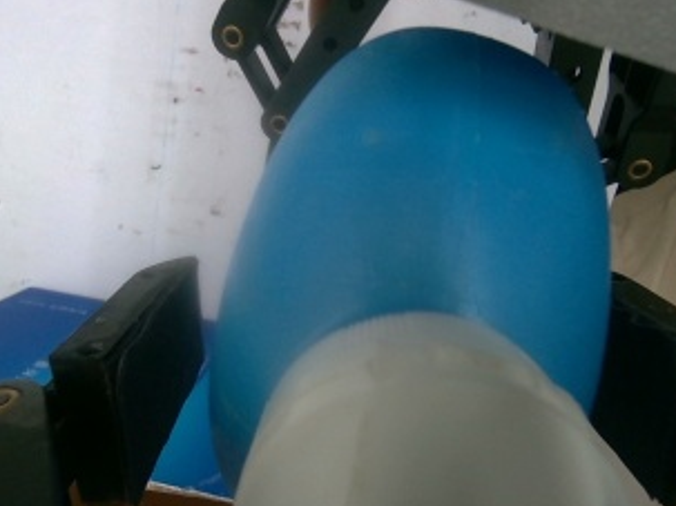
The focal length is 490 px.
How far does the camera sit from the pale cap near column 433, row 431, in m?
Somewhere near 0.050 m.
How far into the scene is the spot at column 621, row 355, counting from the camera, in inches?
Roughly 3.3 in from the viewpoint.
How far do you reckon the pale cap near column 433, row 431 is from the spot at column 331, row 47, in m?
Close to 0.117 m.
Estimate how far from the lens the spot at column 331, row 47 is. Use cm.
Approximately 13.7 cm.
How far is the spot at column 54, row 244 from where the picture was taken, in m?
It's about 0.341 m away.
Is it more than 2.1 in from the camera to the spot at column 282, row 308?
Yes.
